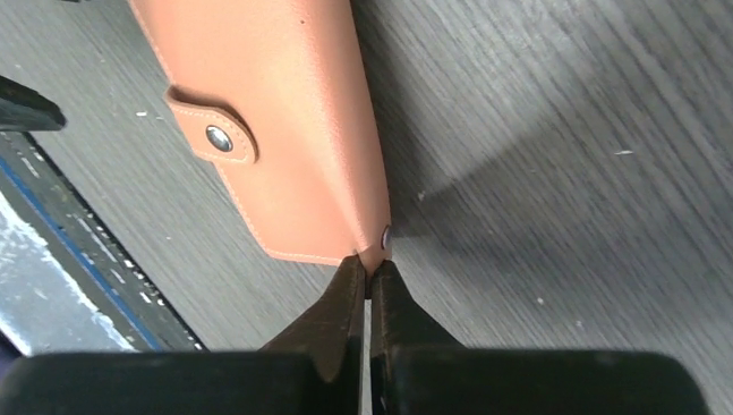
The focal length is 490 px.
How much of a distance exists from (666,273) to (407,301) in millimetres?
62

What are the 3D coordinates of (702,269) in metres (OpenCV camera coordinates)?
(0.075, 0.014, 0.107)

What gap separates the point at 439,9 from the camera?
11.2 centimetres

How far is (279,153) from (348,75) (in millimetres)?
34

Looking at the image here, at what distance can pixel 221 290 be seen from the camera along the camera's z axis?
0.25 meters

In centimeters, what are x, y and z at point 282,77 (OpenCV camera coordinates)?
(-2.1, -3.2, 12.2)

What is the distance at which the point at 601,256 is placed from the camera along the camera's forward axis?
12.0 cm

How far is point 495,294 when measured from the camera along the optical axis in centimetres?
14.6

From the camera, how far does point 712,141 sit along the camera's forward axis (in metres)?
0.09

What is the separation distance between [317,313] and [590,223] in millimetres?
69

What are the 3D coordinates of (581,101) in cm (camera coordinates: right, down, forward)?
(4.6, -2.3, 10.4)

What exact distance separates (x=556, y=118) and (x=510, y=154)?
15 mm

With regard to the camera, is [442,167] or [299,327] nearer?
[299,327]

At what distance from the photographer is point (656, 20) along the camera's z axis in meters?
0.09

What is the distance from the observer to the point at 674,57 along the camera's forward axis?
9.0 cm

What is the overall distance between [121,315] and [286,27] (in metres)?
0.31

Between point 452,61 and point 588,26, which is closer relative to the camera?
point 588,26

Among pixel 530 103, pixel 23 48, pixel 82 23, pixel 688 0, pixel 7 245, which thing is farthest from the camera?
pixel 7 245

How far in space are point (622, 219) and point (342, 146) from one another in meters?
0.07

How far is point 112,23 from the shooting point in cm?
18.6

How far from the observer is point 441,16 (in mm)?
112

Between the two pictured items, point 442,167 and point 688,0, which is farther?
point 442,167

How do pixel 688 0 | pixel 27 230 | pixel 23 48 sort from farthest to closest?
pixel 27 230
pixel 23 48
pixel 688 0
